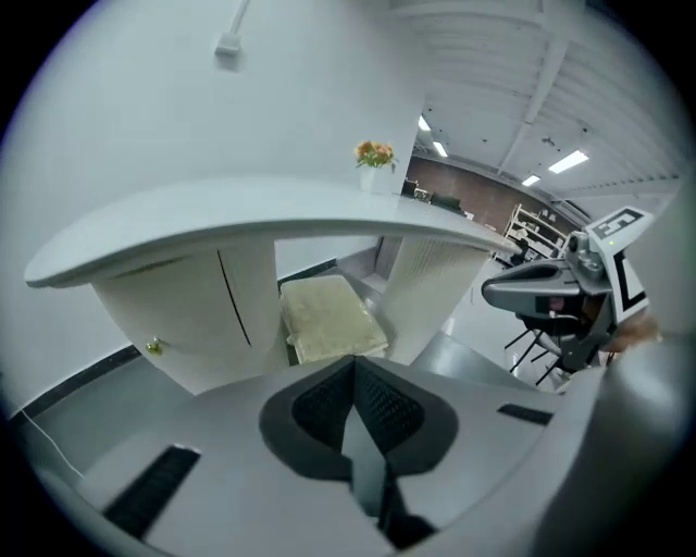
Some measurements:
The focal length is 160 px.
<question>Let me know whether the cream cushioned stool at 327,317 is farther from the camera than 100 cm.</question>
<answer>No.</answer>
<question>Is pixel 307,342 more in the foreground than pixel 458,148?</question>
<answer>Yes.</answer>
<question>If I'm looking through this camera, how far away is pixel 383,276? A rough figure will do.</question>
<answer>~210 cm.</answer>
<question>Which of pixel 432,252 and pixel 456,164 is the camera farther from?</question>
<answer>Pixel 456,164.</answer>
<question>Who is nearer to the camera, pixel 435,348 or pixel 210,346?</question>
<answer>Pixel 210,346.</answer>
